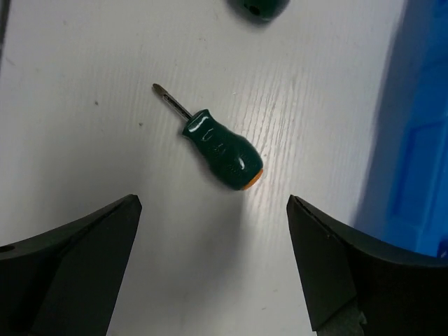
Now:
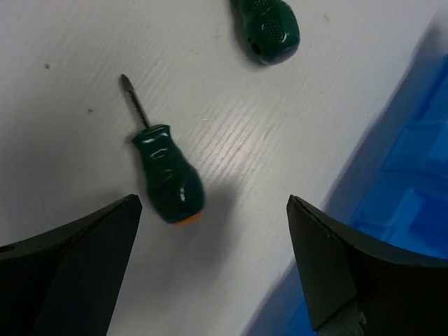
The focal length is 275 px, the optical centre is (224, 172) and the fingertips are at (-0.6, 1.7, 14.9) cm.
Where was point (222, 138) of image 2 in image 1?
[255, 103]
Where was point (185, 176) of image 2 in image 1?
[236, 145]
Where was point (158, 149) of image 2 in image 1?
[206, 132]
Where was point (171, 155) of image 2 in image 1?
[218, 133]
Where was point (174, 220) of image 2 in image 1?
[241, 186]
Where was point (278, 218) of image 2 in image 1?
[334, 154]
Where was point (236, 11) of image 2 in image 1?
out of view
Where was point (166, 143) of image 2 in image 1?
[211, 124]
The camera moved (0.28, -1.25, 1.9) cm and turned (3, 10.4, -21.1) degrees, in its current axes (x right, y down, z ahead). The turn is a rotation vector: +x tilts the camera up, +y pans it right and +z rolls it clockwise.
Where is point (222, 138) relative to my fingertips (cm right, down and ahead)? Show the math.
Same point in image 1: (255, 103)
Lens distortion: small
Without the rotation = (255, 103) rotated by (-3, -10.4, 21.1) degrees = (226, 125)
Parallax in y = 125 - 138 = -13 px
Pixels from centre = 125 - 172 = -47 px
Depth = (focal length × move down - pixels from centre × move ahead) / parallax = (275 × (-1.25) - (-47) × 1.9) / (-13) = (-343.75 - (-89.3)) / (-13) = -254.45 / (-13) = 19.6 cm
Right of the camera = (x - centre x) × depth / focal length = (222 - 224) × 19.6 / 275 = -0.1 cm
Down from the camera = (y - centre y) × depth / focal length = (138 - 172) × 19.6 / 275 = -2.4 cm
Offset = (right, down, depth) - fingertips = (-0.1, -2.4, 19.6) - (-0.6, 1.7, 14.9) = (0.5, -4.1, 4.7) cm
Between the fingers? no
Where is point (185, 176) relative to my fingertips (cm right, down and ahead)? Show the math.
Same point in image 1: (236, 145)
Lens distortion: small
Without the rotation = (236, 145) rotated by (-3, -10.4, 21.1) degrees = (193, 156)
Parallax in y = 156 - 176 = -20 px
Pixels from centre = 156 - 172 = -16 px
Depth = (focal length × move down - pixels from centre × move ahead) / parallax = (275 × (-1.25) - (-16) × 1.9) / (-20) = (-343.75 - (-30.4)) / (-20) = -313.35 / (-20) = 15.7 cm
Right of the camera = (x - centre x) × depth / focal length = (185 - 224) × 15.7 / 275 = -2.2 cm
Down from the camera = (y - centre y) × depth / focal length = (176 - 172) × 15.7 / 275 = 0.2 cm
Offset = (right, down, depth) - fingertips = (-2.2, 0.2, 15.7) - (-0.6, 1.7, 14.9) = (-1.6, -1.5, 0.8) cm
Between the fingers? no
